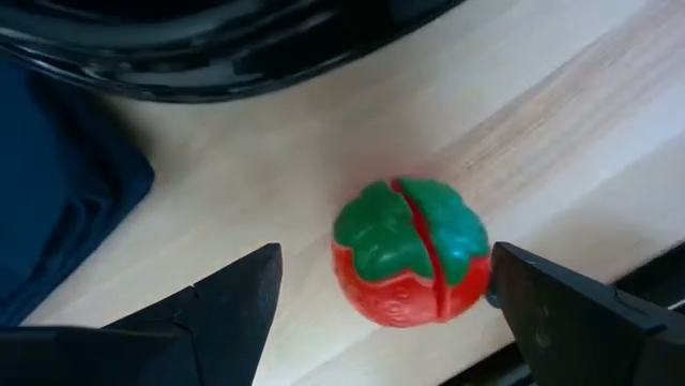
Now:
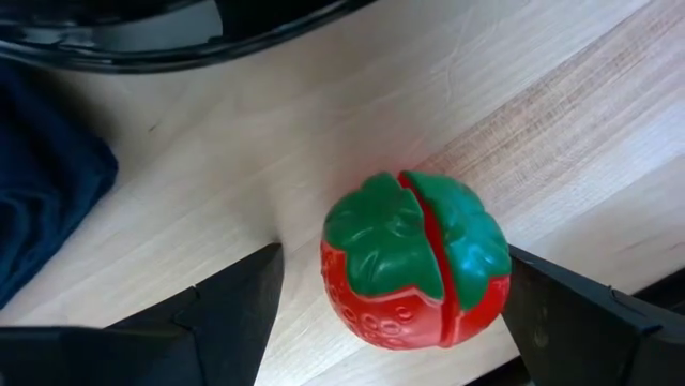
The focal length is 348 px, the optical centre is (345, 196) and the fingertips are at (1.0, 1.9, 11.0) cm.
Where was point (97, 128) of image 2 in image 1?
[138, 143]
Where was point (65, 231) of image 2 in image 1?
[106, 231]
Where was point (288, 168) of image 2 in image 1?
[299, 180]
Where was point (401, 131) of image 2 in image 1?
[398, 145]
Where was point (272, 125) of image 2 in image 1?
[285, 144]
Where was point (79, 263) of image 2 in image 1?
[112, 260]
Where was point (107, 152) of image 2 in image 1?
[146, 164]
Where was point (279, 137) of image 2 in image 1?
[292, 154]
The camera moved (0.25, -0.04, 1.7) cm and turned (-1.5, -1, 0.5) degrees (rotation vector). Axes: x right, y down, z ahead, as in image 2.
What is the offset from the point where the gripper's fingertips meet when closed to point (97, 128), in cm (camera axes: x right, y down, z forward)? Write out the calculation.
Match in image 1: (138, 143)
Lens distortion: small
With the camera's turn undone = (138, 143) rotated by (1.5, 1, -0.5) degrees = (145, 136)
Shift in x = 145 − 97 = 48 px
Pixels from centre = 145 − 345 = -200 px
Depth = (focal length × move right − pixels from centre × move ahead) ÷ shift = (348 × 0.25 − (-200) × 1.7) ÷ 48 = (87 − (-340)) ÷ 48 = 427 ÷ 48 = 8.9 cm
Right of the camera = (x − centre x) × depth ÷ focal length = (97 − 345) × 8.9 ÷ 348 = -6.3 cm
Down from the camera = (y − centre y) × depth ÷ focal length = (128 − 196) × 8.9 ÷ 348 = -1.7 cm
Offset = (right, down, depth) − fingertips = (-6.3, -1.7, 8.9) − (1.0, 1.9, 11.0) = (-7.3, -3.6, -2.1) cm
Between the fingers? no
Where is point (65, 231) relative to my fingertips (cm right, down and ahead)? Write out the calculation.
Match in image 1: (106, 231)
Lens distortion: small
With the camera's turn undone = (106, 231) rotated by (1.5, 1, -0.5) degrees = (116, 223)
Shift in x = 116 − 65 = 51 px
Pixels from centre = 116 − 345 = -229 px
Depth = (focal length × move right − pixels from centre × move ahead) ÷ shift = (348 × 0.25 − (-229) × 1.7) ÷ 51 = (87 − (-389.3)) ÷ 51 = 476.3 ÷ 51 = 9.3 cm
Right of the camera = (x − centre x) × depth ÷ focal length = (65 − 345) × 9.3 ÷ 348 = -7.5 cm
Down from the camera = (y − centre y) × depth ÷ focal length = (231 − 196) × 9.3 ÷ 348 = 0.9 cm
Offset = (right, down, depth) − fingertips = (-7.5, 0.9, 9.3) − (1.0, 1.9, 11.0) = (-8.5, -1.0, -1.7) cm
Between the fingers? no
